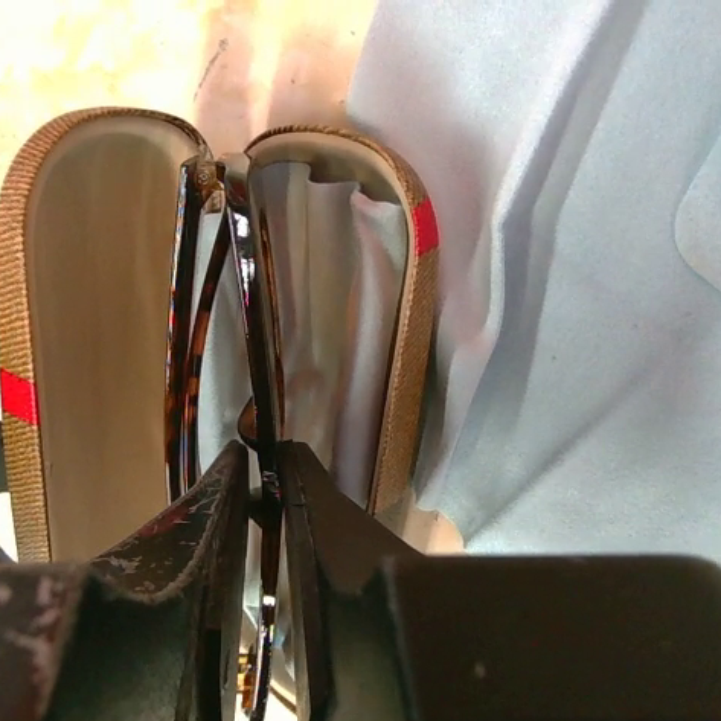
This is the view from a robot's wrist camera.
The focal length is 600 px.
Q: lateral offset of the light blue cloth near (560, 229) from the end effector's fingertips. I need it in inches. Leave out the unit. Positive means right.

+2

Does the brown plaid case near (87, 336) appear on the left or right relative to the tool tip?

left

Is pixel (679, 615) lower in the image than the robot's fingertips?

Yep

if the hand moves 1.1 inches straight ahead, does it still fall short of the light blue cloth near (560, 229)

Nope

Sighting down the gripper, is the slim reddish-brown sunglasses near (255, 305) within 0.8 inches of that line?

Nope

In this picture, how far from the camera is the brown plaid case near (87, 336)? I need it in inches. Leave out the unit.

5

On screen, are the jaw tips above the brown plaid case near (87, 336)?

Nope

